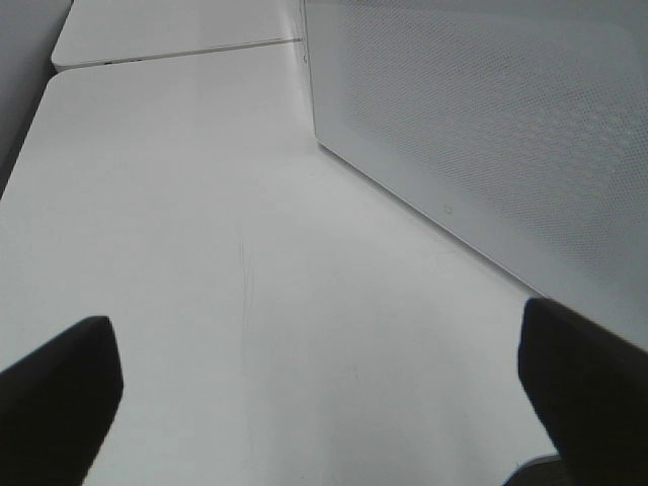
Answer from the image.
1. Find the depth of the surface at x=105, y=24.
78.2 centimetres
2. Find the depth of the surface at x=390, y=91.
41.2 centimetres
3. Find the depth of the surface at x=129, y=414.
37.6 centimetres
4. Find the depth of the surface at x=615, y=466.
8.8 centimetres
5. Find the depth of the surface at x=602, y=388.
9.1 centimetres
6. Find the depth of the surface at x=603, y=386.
9.1 centimetres
